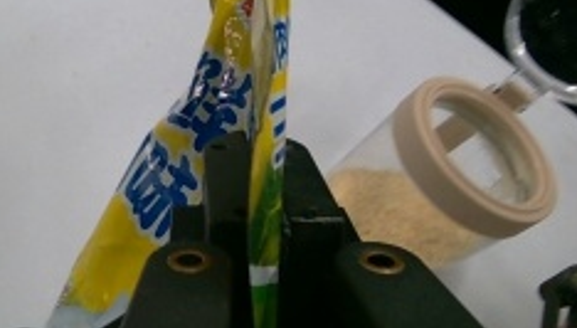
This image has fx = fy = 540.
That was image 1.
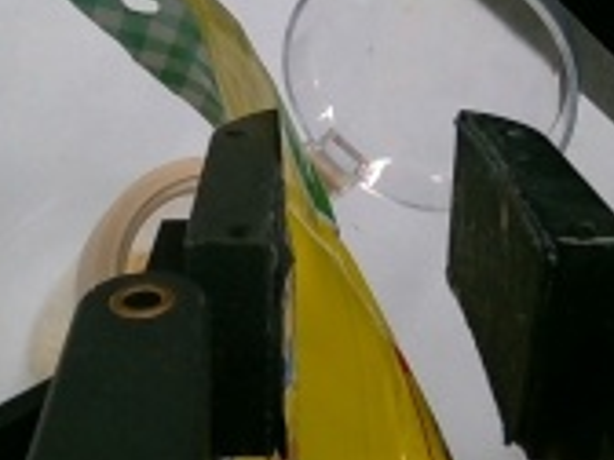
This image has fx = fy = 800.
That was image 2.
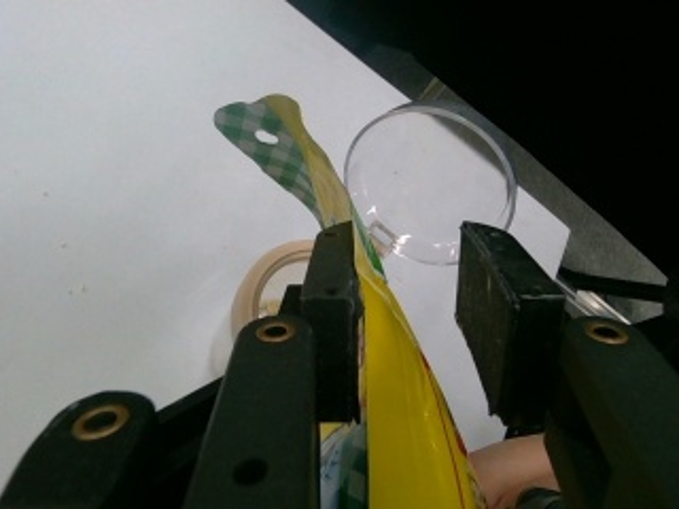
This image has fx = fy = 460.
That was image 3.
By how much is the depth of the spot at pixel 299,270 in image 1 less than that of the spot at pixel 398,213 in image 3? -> 14.8 centimetres
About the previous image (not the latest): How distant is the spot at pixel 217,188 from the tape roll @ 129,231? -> 13.1 centimetres
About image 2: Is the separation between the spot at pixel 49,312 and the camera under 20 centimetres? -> no
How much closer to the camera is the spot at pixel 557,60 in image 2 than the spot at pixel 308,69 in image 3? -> 22.7 centimetres
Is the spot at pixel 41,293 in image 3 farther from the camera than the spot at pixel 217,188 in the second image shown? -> yes
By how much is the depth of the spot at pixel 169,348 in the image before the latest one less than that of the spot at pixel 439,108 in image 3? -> 11.6 centimetres
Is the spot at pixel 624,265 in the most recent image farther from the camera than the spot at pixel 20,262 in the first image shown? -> yes
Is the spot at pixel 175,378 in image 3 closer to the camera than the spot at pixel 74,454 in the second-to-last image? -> no
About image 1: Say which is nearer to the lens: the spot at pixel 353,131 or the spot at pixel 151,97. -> the spot at pixel 151,97
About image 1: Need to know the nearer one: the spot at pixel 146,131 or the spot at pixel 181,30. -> the spot at pixel 146,131
